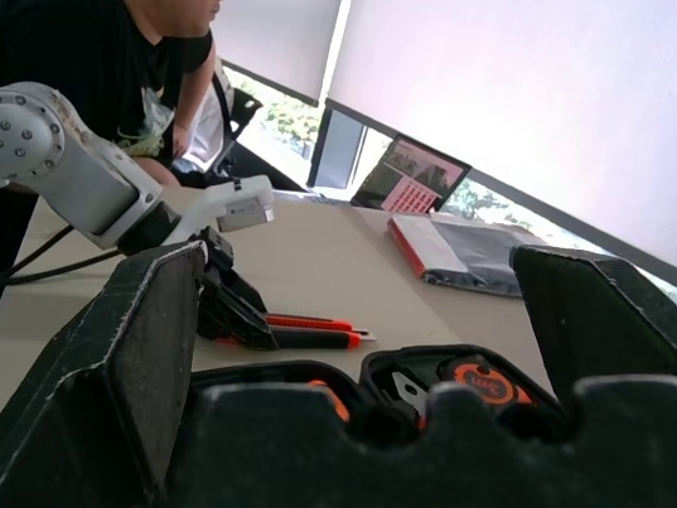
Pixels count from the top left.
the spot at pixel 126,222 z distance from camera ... 32.7 centimeters
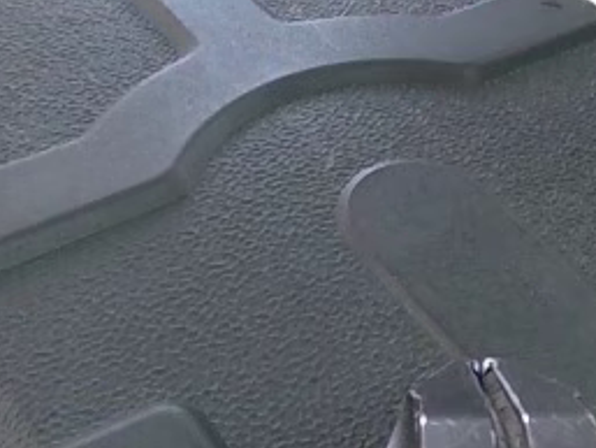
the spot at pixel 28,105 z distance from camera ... 15.5 centimeters
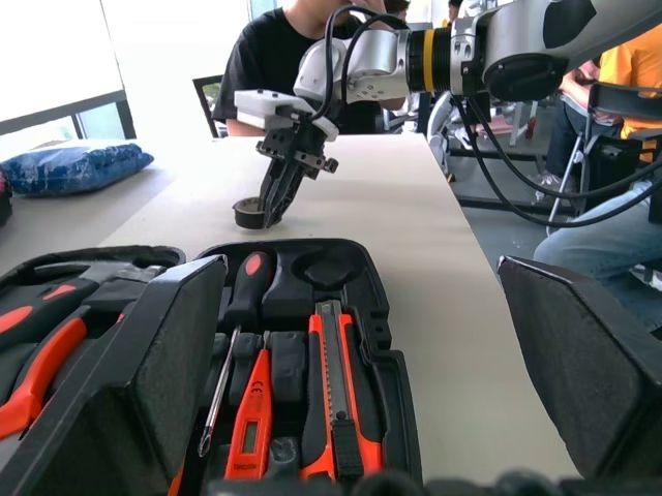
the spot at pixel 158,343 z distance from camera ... 6.5 centimeters
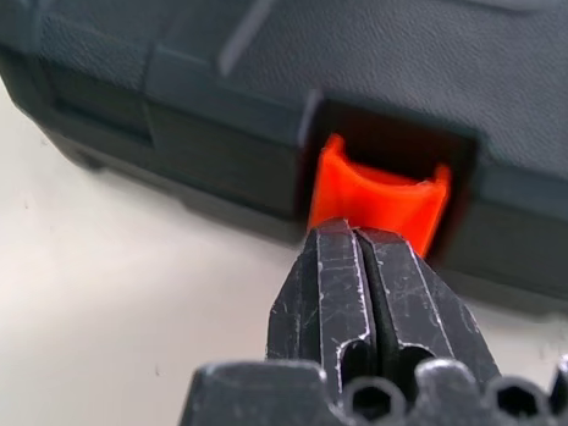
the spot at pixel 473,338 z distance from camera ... 6.1 centimeters
